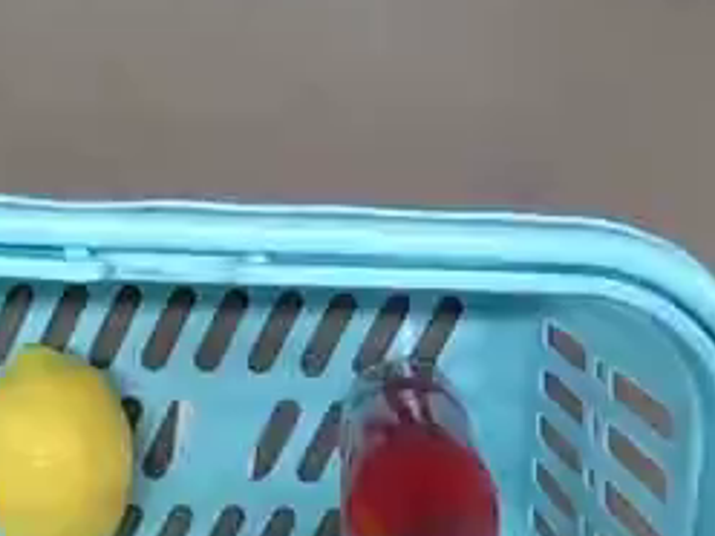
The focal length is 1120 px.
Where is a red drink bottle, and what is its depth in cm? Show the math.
Location: (416, 508)
Opposite edges: (344, 517), (500, 517)
Apparent span = 500 - 344 = 156 px
True span ≈ 4.8 cm
Depth = focal length × true span / apparent span = 1120 × 4.8 / 156 = 34.5 cm
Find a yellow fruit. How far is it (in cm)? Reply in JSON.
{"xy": [56, 456], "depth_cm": 40.9}
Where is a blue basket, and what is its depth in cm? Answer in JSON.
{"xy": [160, 237], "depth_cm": 27.2}
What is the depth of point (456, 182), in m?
0.448
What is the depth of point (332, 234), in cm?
27.2
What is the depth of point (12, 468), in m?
0.408
